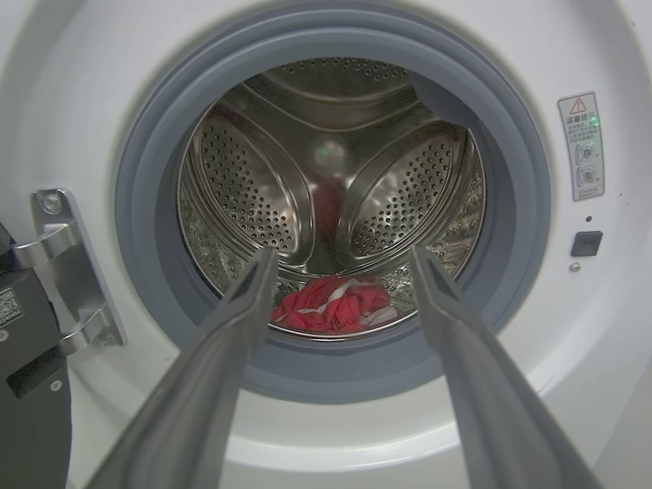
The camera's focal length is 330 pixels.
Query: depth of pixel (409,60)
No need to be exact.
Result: 0.20 meters from the camera.
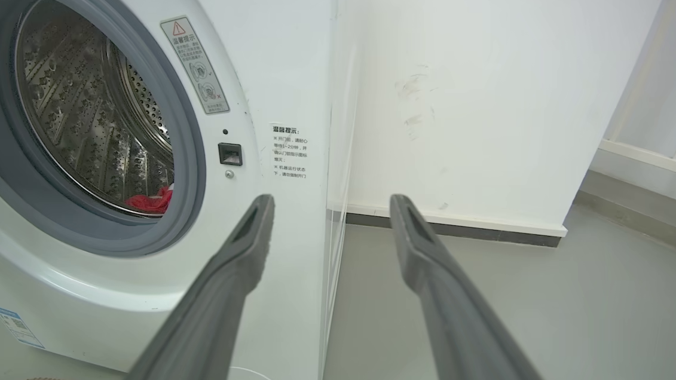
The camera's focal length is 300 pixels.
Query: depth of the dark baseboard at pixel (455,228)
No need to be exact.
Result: 0.96 meters from the camera.
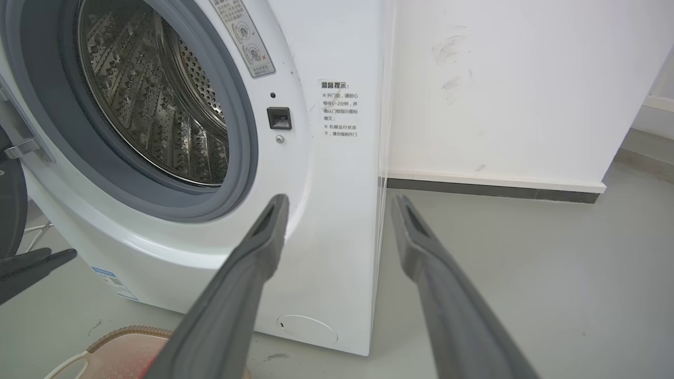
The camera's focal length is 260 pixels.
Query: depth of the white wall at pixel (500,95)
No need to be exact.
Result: 0.71 meters from the camera.
